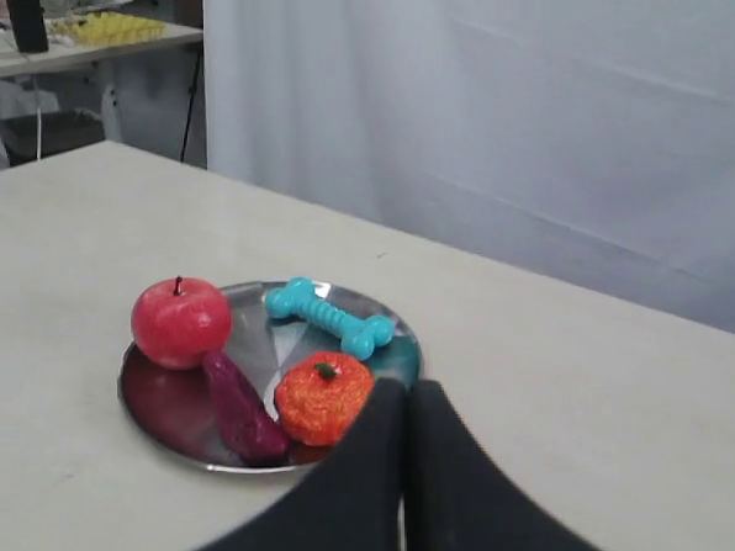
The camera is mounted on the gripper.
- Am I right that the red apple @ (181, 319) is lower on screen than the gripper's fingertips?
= no
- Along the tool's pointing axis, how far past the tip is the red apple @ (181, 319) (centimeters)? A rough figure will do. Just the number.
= 36
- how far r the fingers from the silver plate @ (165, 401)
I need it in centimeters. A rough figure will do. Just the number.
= 44
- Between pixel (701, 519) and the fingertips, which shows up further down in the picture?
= pixel (701, 519)
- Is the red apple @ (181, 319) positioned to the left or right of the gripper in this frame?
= left
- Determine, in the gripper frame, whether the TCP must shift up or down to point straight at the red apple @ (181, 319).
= down
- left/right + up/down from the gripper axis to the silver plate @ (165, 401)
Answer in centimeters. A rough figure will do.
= 19 to the left, 20 down
